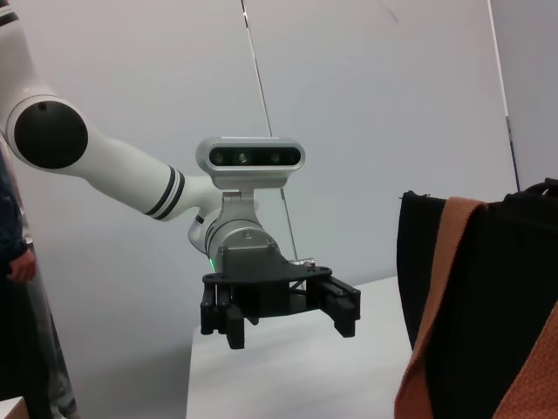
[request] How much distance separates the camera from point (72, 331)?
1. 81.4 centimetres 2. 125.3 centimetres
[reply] 1
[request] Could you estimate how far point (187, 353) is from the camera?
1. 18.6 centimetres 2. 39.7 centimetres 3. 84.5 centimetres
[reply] 3
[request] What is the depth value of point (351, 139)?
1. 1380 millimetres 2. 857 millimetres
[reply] 2
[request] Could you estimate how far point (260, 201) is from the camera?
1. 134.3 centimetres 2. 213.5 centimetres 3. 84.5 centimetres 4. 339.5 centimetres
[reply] 3
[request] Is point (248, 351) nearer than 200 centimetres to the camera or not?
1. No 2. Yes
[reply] 2
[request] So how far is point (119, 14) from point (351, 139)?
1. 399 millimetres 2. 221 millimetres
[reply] 1
